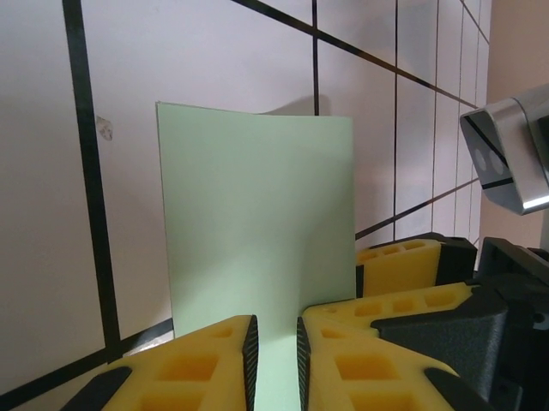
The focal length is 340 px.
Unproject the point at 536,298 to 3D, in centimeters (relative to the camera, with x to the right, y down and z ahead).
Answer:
(8.3, 2.9, 10.5)

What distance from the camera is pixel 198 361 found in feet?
0.238

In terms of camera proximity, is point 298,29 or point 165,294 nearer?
point 165,294

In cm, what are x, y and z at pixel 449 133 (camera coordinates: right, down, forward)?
(18.6, -7.8, 35.3)

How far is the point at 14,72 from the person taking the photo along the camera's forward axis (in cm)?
6.7

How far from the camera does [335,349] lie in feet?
0.234

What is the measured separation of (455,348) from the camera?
0.350 ft

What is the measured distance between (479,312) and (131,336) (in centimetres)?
10.4

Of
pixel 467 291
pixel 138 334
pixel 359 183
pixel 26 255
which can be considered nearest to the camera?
pixel 26 255

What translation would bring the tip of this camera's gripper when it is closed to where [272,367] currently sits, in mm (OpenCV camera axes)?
(-2, 30, 42)

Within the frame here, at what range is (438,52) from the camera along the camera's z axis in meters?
0.302

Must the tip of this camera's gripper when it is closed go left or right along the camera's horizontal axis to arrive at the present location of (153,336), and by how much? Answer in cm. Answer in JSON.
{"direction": "left", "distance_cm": 3.5}

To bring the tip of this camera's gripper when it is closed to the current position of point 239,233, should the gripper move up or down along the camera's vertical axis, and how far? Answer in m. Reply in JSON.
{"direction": "up", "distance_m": 0.025}

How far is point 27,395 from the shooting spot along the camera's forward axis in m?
0.072

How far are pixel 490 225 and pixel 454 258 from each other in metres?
0.513

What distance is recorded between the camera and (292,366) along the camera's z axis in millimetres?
145

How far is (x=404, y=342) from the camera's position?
109 mm

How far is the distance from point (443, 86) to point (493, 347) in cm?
28.3

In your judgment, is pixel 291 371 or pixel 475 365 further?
pixel 291 371

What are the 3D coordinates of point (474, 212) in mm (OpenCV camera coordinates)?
(305, 8, 509)

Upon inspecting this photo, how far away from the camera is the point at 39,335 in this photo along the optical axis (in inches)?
2.87

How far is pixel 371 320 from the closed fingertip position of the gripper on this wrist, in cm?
4.0

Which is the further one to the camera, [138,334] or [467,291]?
[467,291]

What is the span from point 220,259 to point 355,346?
0.055 meters

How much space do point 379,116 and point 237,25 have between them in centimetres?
12.3

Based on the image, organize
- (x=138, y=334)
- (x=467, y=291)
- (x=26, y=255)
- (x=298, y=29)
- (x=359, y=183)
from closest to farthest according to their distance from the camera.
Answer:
(x=26, y=255) → (x=138, y=334) → (x=467, y=291) → (x=298, y=29) → (x=359, y=183)
